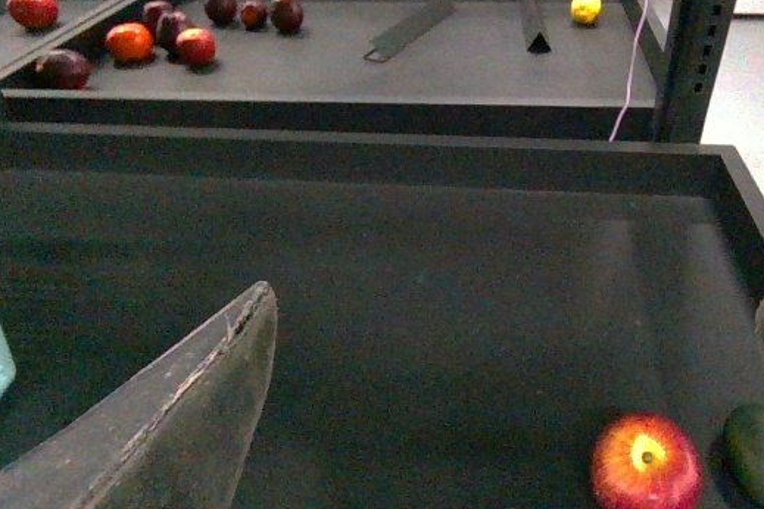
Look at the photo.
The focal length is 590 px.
To center the red apple at 646,462 on the tool axis, the gripper moves 4.8 in to the right and 12.7 in down.
The red apple at 646,462 has a depth from the camera of 16.7 in.
